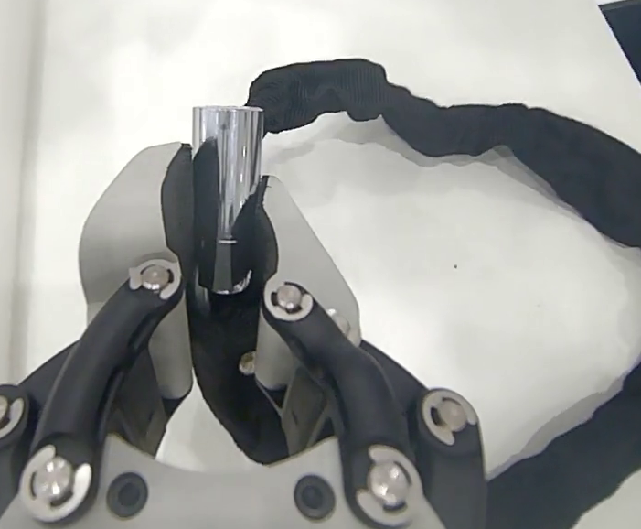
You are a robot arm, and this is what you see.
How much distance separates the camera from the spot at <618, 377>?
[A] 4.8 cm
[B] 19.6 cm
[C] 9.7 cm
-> [B]
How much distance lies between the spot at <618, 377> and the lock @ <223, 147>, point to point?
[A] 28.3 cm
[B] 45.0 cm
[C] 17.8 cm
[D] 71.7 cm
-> [C]
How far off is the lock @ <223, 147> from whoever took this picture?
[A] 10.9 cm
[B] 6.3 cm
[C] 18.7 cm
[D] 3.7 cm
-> [A]
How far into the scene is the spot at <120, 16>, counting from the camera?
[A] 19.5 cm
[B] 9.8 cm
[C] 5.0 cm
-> [A]
